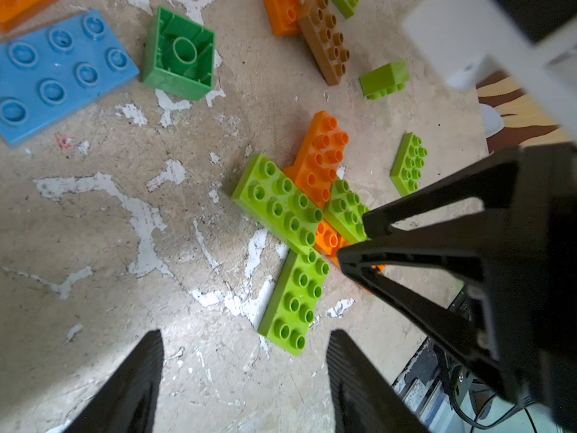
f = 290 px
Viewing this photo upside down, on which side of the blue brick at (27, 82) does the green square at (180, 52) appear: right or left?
Left.
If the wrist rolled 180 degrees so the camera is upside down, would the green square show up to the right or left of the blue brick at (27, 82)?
Left.
